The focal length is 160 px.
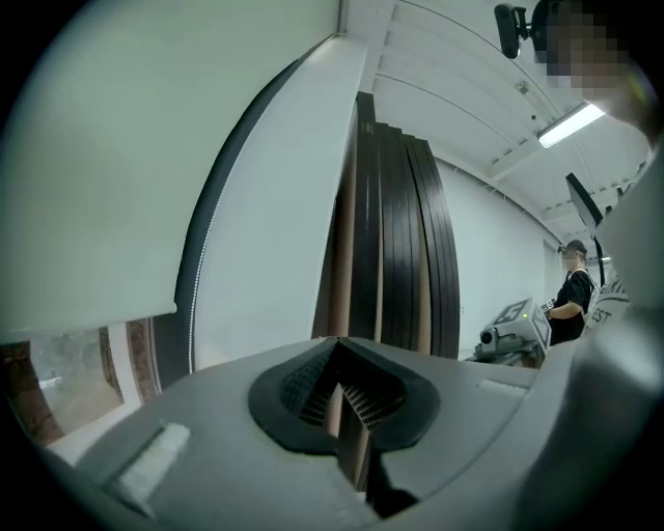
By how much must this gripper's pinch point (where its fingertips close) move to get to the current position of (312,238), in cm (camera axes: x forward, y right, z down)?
(19.8, -4.9, -10.2)

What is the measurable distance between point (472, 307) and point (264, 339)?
1.920 metres

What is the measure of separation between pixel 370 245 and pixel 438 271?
0.947ft

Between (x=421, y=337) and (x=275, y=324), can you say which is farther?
(x=421, y=337)

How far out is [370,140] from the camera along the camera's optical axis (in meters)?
0.385

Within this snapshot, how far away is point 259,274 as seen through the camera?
0.291 meters

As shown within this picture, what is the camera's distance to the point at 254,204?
307 mm

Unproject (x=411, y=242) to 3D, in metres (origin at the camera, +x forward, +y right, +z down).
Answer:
(0.462, 0.246, -0.063)

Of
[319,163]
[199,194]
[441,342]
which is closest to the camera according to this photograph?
[199,194]

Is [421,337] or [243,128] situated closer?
[243,128]

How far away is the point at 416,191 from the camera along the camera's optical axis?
0.495 meters

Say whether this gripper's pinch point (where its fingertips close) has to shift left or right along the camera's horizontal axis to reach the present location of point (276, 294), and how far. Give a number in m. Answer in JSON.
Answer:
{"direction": "left", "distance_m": 0.118}

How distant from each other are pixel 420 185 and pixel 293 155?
0.447m

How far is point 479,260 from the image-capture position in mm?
1372

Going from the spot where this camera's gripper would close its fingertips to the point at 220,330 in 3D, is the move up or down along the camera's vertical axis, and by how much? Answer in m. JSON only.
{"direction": "down", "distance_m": 0.088}

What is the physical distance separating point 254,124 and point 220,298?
0.440 m

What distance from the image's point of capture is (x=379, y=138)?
51.6 cm

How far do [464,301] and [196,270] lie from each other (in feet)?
6.413

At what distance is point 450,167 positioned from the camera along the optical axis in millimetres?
1519

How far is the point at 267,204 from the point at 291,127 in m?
0.250

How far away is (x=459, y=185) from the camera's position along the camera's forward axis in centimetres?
149.9

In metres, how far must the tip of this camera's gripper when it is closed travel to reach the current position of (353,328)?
0.232

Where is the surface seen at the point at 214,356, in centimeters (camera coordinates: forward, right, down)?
(25.7, -25.4, 20.1)

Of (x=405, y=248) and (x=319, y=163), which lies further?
(x=405, y=248)

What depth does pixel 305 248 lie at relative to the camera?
1.000 ft

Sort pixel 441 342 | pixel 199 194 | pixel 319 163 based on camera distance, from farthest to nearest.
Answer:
pixel 441 342
pixel 319 163
pixel 199 194

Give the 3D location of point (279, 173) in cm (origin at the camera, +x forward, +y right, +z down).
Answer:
(32.0, -12.3, -20.3)
